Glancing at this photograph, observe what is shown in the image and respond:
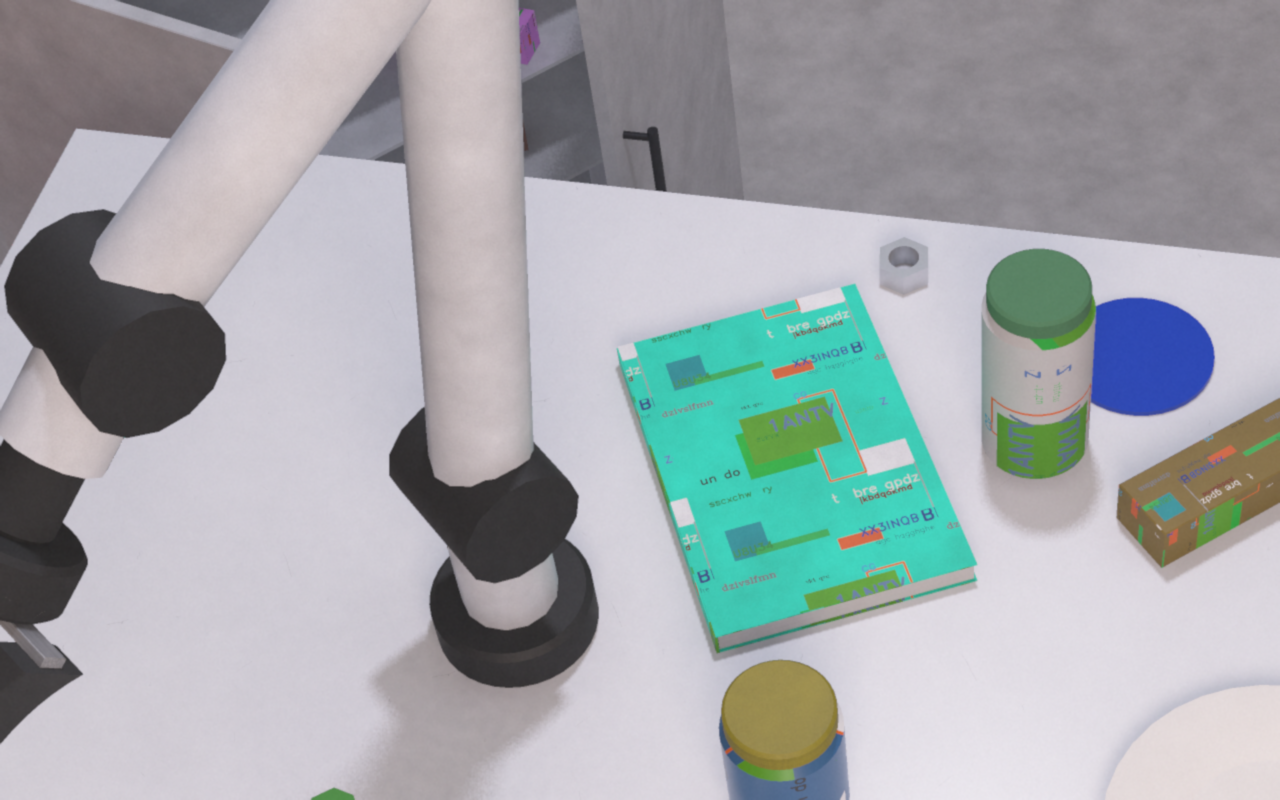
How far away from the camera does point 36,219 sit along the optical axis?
5.720 feet

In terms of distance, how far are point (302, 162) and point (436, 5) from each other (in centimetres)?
9.5

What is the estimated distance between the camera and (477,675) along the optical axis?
1.44 m

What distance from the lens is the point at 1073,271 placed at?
1.41m

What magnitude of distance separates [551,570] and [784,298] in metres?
0.30

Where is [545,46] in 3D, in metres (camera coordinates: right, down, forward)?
(-0.103, -0.384, 2.620)

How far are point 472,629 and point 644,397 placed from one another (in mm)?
210

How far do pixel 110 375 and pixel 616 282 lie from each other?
580 mm

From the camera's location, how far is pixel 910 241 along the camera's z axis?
5.298 feet

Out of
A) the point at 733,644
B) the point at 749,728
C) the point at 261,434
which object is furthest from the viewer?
the point at 261,434

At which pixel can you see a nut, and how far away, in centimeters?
(900, 256), 162.1 centimeters

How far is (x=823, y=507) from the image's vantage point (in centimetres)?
148.3

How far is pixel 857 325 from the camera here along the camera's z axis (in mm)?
1573

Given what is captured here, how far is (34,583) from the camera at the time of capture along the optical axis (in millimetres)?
1150

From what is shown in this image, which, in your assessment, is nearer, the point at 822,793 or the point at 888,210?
the point at 822,793

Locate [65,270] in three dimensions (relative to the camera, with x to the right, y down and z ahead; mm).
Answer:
(-269, -61, 1129)

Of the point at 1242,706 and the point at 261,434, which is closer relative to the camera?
the point at 1242,706

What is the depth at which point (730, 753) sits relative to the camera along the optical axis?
4.278ft
